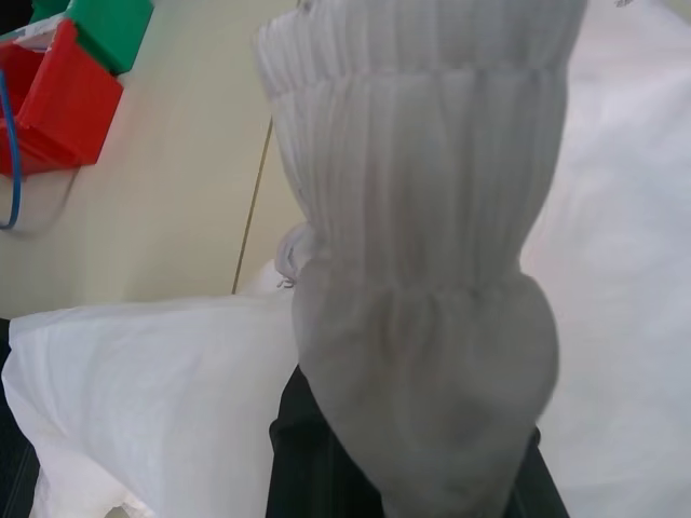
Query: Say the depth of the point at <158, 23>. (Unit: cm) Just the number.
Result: 49.9
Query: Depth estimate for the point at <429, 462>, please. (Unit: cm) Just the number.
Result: 6.3
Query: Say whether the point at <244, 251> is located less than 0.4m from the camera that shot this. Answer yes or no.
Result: Yes
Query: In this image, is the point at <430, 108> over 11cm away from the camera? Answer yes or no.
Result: No
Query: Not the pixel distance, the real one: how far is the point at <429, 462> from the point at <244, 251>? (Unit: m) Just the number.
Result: 0.251
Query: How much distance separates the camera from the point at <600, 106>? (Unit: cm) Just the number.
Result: 21.4
